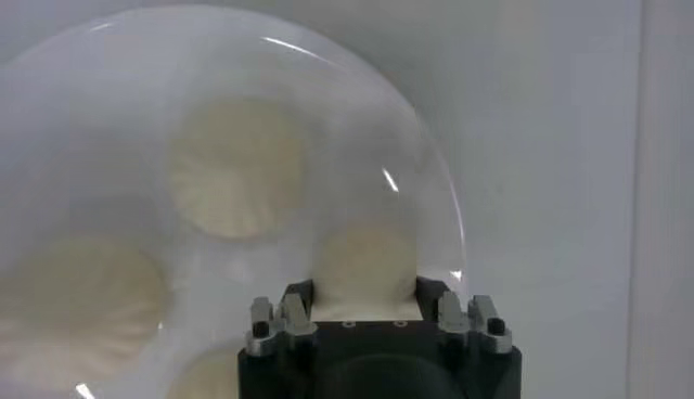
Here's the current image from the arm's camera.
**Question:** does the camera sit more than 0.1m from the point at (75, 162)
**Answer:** yes

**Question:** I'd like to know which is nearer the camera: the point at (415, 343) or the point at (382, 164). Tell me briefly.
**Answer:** Closer: the point at (415, 343)

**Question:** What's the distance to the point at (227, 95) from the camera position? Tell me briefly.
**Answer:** 0.217m from the camera.

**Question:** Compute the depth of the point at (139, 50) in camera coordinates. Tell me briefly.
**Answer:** Close to 0.193m.

